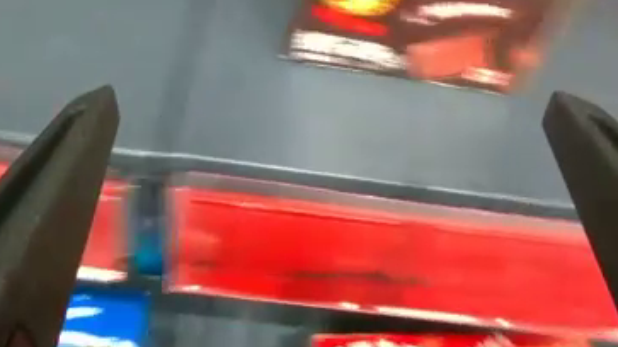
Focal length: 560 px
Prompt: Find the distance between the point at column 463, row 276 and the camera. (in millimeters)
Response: 235

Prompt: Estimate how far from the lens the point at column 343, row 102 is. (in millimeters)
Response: 234

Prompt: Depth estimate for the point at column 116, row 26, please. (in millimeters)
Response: 234

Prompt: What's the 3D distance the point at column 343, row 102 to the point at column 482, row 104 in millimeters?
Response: 64

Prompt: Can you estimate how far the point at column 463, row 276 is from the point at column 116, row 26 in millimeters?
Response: 182

